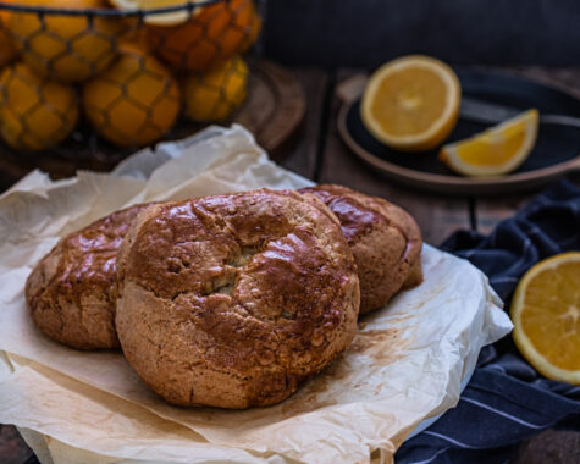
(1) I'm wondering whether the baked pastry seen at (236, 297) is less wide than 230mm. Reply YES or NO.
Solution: YES
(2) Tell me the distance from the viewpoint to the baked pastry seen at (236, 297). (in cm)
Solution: The baked pastry seen at (236, 297) sits about 53.8cm away.
